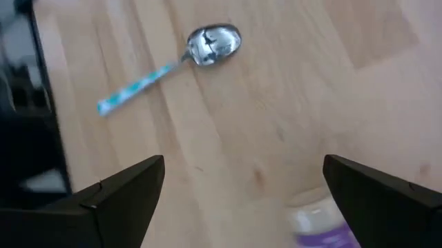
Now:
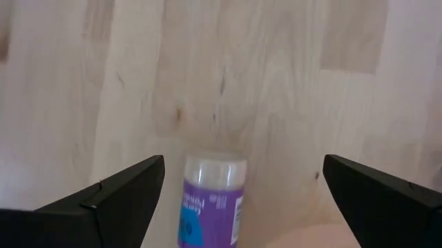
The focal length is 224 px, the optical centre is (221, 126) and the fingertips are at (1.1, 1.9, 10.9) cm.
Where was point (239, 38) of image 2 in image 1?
[273, 91]
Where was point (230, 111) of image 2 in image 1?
[300, 149]
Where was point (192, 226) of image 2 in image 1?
out of view
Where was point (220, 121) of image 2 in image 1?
[296, 163]
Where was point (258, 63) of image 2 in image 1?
[300, 102]
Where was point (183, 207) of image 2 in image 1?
out of view
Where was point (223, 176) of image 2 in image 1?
[326, 215]
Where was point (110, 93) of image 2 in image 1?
[198, 184]
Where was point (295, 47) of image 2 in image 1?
[321, 69]
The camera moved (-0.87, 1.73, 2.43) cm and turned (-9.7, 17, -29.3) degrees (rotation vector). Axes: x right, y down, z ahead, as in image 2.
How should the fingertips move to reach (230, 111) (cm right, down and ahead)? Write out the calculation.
Match in image 1: (300, 149)
Lens distortion: small, but the shift is too small to rely on once the turn is undone
Depth by eye ≈ 19.5 cm
Right of the camera = (x - centre x) × depth / focal length = (230 - 221) × 19.5 / 224 = 0.8 cm
Down from the camera = (y - centre y) × depth / focal length = (111 - 126) × 19.5 / 224 = -1.3 cm
From the fingertips = (right, down, depth) - fingertips = (0.8, -1.3, 19.5) - (1.1, 1.9, 10.9) = (-0.3, -3.2, 8.6) cm
Is that point where the fingertips would close? no
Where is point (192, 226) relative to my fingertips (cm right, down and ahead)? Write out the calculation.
Match in image 1: out of view, so can't triangulate
Depth by eye ≈ 15.5 cm
Right of the camera = (x - centre x) × depth / focal length = (192 - 221) × 15.5 / 224 = -2.0 cm
Down from the camera = (y - centre y) × depth / focal length = (226 - 126) × 15.5 / 224 = 6.9 cm
From the fingertips = (right, down, depth) - fingertips = (-2.0, 6.9, 15.5) - (1.1, 1.9, 10.9) = (-3.1, 5.0, 4.6) cm
Is that point where the fingertips would close? no
